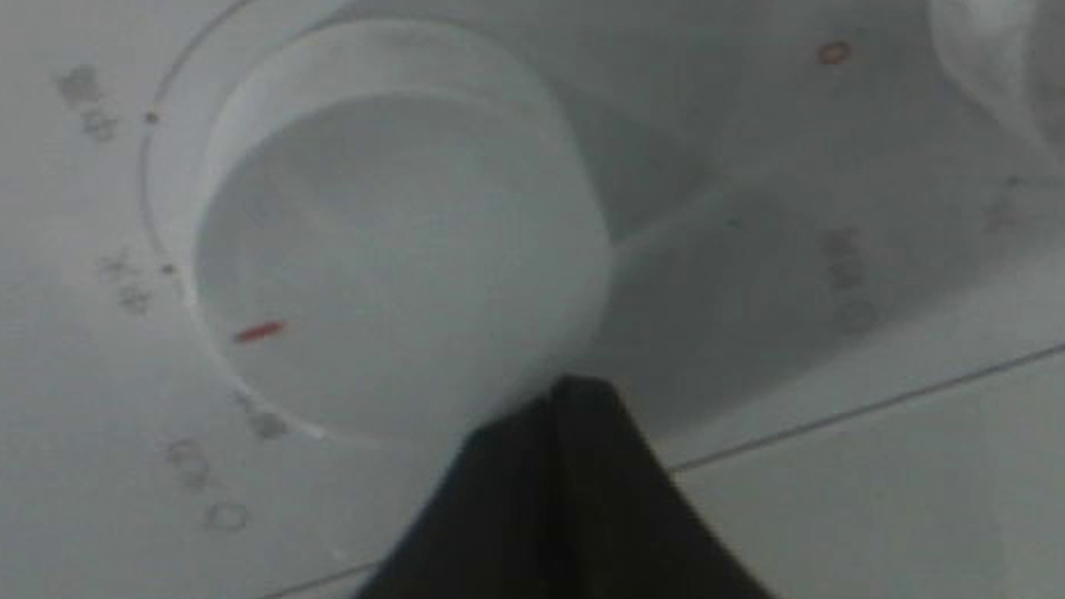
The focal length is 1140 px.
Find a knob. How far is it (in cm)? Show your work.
Position in the image: (391, 237)
Endpoints: (216, 352), (559, 110)
Apparent size = √((559 - 216)² + (352 - 110)²) = 420 px
Real size ≈ 3.7 cm
Depth = focal length · real size / apparent size = 1140 · 3.7 / 420 = 10.0 cm
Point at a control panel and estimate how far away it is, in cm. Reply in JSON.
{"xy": [14, 30], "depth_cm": 10.2}
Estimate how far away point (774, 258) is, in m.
0.123
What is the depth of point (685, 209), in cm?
11.9
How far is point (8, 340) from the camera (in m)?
0.117
